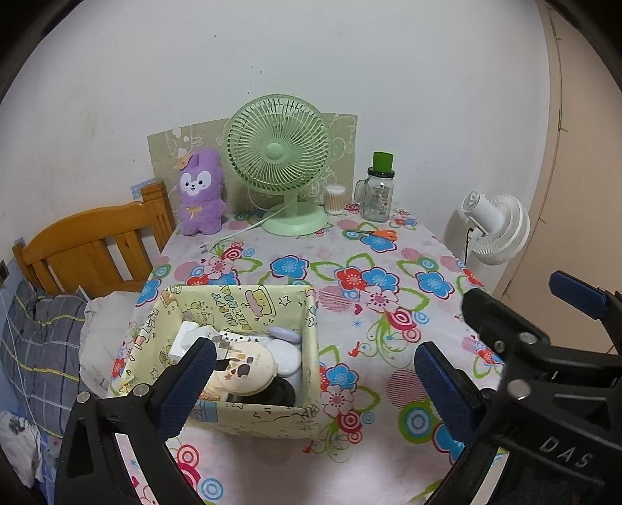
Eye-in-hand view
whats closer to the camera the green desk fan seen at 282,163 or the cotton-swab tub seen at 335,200 green desk fan
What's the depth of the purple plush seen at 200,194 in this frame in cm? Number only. 52.2
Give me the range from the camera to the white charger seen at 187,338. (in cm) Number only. 26.2
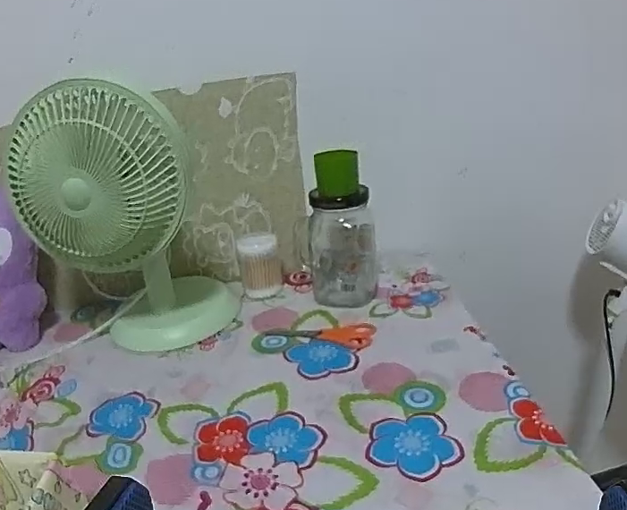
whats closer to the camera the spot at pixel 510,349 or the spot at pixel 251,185 spot at pixel 251,185
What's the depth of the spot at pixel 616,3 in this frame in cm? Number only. 70.1
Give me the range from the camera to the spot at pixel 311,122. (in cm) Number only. 73.5
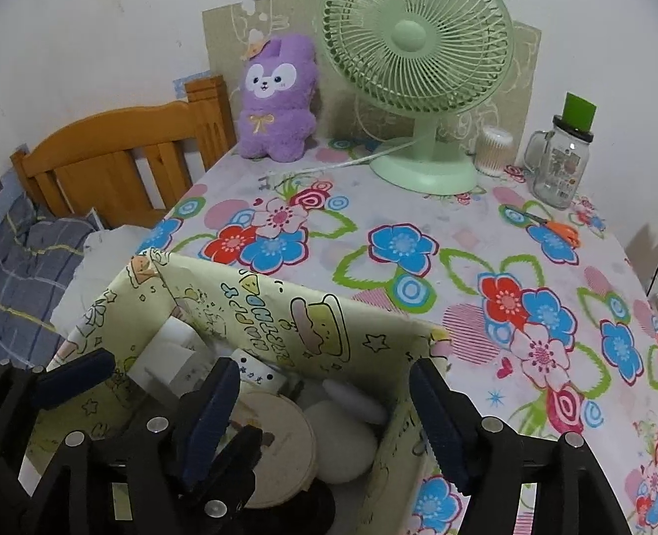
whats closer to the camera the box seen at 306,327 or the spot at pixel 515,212 box seen at 306,327
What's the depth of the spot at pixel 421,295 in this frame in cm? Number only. 26.9
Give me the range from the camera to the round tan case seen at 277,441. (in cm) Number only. 14.7
